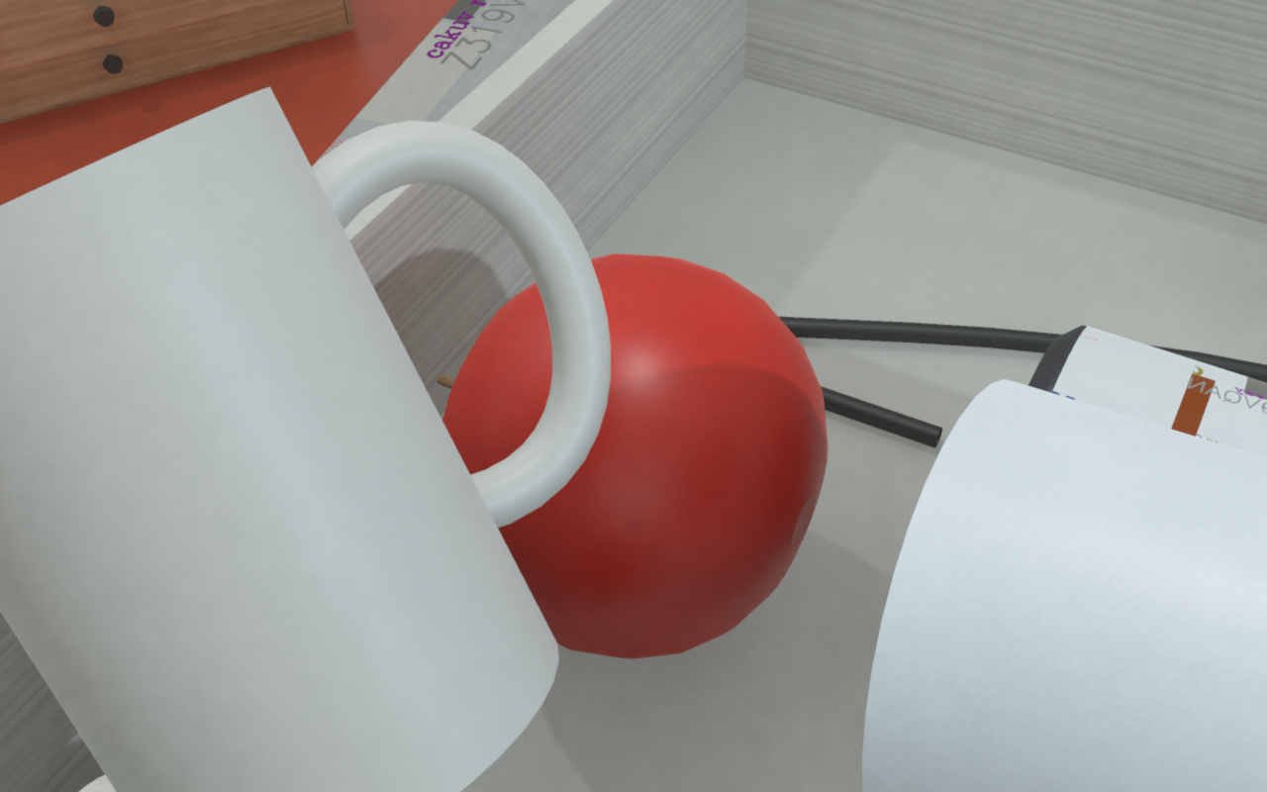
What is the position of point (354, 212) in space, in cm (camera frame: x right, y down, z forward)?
(-4.3, -2.8, 21.7)

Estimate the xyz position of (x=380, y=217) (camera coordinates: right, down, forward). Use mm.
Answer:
(-55, -39, 307)

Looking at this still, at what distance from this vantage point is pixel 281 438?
18.3 centimetres

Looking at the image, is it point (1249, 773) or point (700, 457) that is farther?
point (700, 457)

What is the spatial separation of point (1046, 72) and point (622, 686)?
0.235 metres

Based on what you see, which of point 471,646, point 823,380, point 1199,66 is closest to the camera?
point 471,646

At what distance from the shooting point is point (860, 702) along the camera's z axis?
0.986 feet

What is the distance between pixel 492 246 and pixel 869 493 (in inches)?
4.46

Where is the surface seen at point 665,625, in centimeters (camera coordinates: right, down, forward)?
(0.6, 4.4, 26.8)

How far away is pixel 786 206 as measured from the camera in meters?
0.425

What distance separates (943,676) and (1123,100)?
0.278 metres

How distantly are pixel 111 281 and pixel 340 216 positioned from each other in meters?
0.049

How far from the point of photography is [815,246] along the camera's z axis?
41.1cm

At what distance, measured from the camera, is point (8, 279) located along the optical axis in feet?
0.553

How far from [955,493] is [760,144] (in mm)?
271

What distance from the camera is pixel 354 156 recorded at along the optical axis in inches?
8.48

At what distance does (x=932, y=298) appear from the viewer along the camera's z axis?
39.4cm

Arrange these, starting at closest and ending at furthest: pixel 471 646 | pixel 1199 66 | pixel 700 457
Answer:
pixel 471 646
pixel 700 457
pixel 1199 66

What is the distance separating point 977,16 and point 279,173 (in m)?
0.287

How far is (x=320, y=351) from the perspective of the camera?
188mm

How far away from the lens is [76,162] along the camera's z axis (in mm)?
1967

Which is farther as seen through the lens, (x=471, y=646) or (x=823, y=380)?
(x=823, y=380)

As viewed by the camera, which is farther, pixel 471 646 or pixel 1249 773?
pixel 471 646
